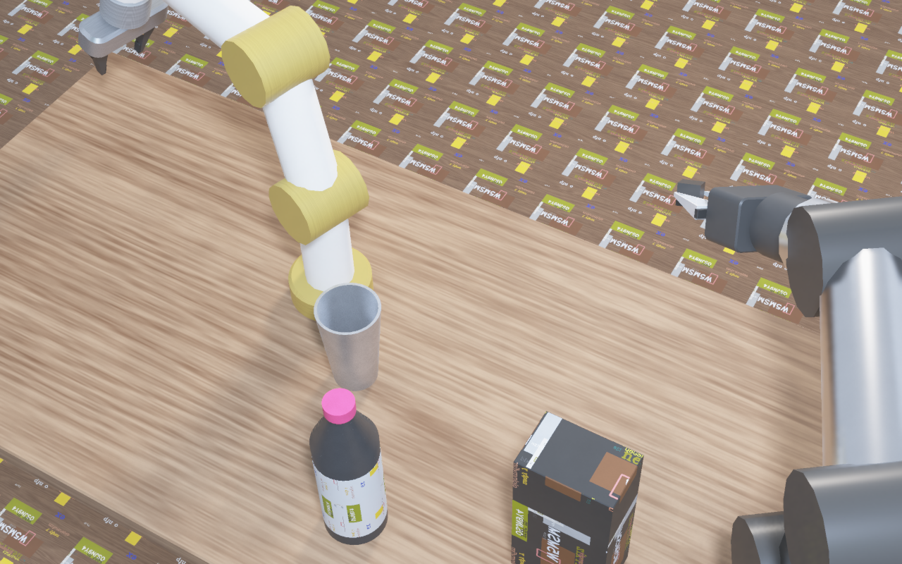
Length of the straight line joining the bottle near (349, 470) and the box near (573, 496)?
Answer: 0.7 feet
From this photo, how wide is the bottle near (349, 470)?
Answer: 0.2 feet
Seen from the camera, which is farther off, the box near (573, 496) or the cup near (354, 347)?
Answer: the cup
